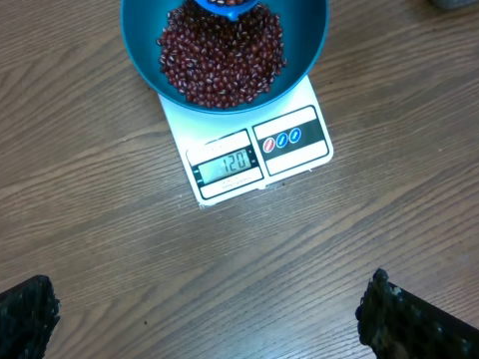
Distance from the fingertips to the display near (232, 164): twenty-five centimetres.
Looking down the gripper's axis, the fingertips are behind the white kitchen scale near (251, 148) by twenty-five centimetres.
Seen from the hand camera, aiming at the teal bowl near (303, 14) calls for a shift up.
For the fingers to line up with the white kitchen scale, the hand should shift four centimetres to the right.
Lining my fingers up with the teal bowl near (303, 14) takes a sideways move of eight centimetres to the right.
